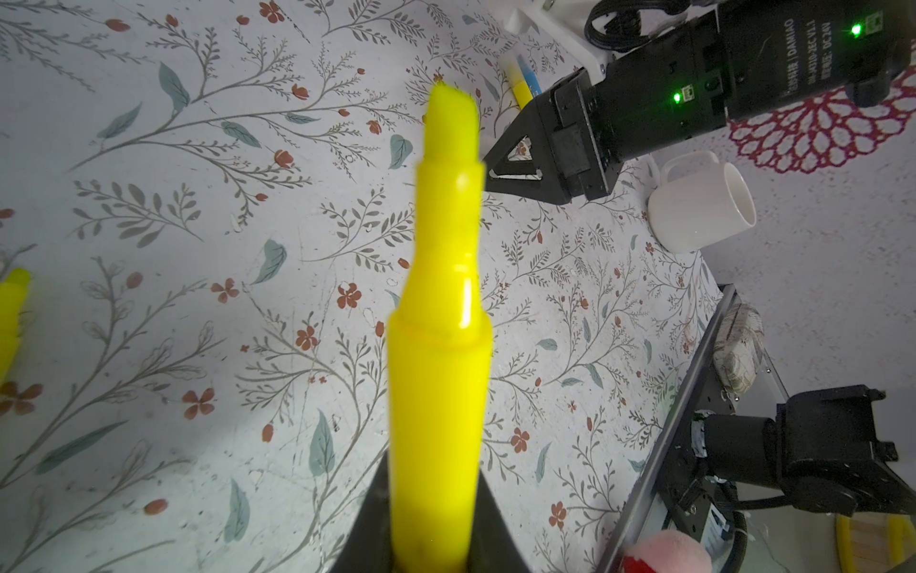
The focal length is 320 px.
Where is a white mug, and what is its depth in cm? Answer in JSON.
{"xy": [701, 207], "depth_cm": 39.9}
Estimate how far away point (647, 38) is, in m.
0.18
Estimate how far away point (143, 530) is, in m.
0.14
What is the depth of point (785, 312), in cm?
52.3
